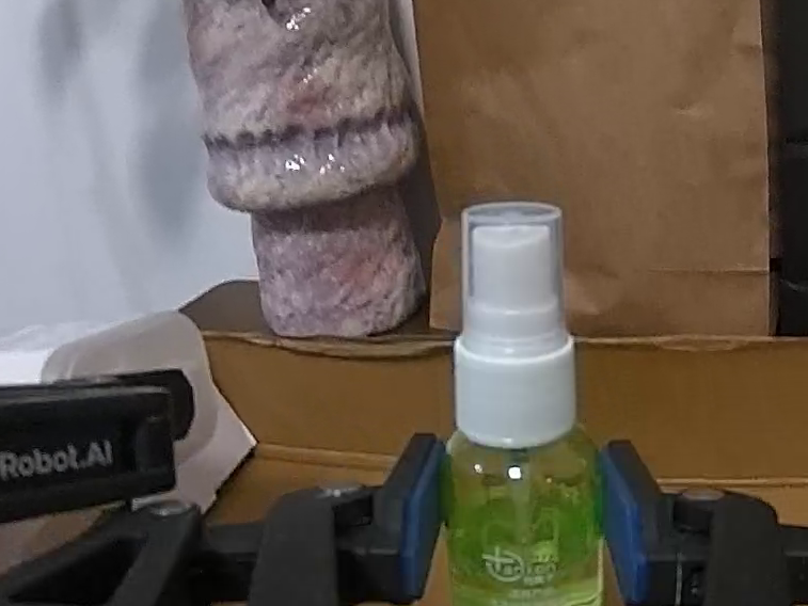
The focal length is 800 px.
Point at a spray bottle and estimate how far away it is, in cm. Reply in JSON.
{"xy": [521, 460], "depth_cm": 12.7}
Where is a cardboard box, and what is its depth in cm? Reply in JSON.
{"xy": [698, 405], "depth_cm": 30.6}
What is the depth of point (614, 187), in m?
0.41
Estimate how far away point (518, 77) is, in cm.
42.2
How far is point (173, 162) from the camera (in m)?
0.63
